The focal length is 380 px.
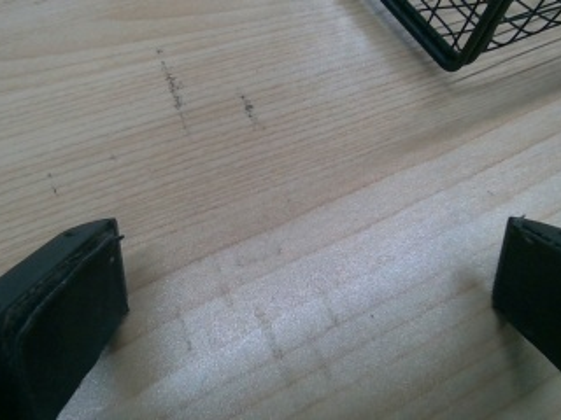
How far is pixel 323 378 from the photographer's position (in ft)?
0.307

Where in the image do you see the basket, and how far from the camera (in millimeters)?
[458, 53], 122 millimeters

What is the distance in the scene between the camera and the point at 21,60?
0.138 m

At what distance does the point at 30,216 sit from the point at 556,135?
6.58 inches

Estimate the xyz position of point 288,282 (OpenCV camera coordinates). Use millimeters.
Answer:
(2, 20, 104)

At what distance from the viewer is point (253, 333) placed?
0.098 metres

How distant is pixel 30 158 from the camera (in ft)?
0.394

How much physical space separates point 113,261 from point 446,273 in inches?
3.35

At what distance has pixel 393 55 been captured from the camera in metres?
0.141

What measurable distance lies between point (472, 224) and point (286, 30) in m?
0.097

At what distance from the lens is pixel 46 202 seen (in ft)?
0.373

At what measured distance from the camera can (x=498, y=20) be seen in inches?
4.31

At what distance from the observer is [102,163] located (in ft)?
0.393

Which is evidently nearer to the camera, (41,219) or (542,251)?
(542,251)

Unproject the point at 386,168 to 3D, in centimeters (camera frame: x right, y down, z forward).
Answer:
(3.3, -1.3, 12.0)

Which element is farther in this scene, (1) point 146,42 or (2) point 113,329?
(1) point 146,42

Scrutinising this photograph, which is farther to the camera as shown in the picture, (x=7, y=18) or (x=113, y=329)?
(x=7, y=18)
